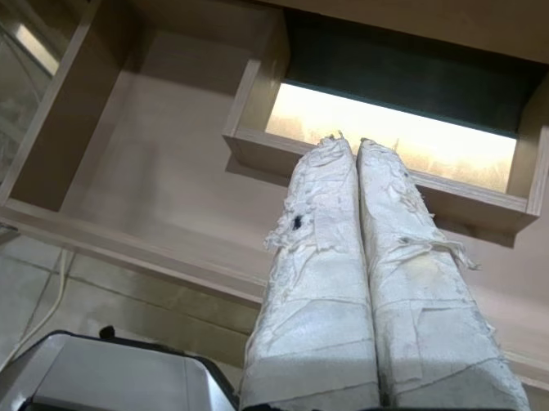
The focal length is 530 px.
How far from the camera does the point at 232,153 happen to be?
0.778 meters

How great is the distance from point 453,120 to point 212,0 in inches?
16.45

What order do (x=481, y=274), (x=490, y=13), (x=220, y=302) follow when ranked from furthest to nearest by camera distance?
(x=220, y=302) → (x=481, y=274) → (x=490, y=13)

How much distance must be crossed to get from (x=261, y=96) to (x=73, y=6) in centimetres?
34.6

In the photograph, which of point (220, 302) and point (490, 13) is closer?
point (490, 13)

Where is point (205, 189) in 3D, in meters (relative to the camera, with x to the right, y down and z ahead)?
(-0.104, -0.025, 0.819)

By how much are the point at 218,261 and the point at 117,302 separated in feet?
1.169

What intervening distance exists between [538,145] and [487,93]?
8.62 inches

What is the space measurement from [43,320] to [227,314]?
0.356 metres

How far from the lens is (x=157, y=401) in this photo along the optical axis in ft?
2.437

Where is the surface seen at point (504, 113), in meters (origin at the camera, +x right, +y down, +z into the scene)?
(0.373, -0.149, 0.837)

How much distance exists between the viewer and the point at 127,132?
0.860m

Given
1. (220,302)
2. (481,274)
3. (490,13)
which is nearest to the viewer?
(490,13)

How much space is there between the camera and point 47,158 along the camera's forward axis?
2.553 ft

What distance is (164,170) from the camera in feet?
2.738

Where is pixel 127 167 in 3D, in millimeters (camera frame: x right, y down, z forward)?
(-229, -60, 844)

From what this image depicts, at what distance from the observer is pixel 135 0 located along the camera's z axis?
0.837m

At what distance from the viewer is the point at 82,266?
1085 mm

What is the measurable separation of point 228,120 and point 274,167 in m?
0.105

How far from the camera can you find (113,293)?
1.054 m

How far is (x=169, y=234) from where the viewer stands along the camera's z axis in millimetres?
806

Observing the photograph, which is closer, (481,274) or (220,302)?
(481,274)
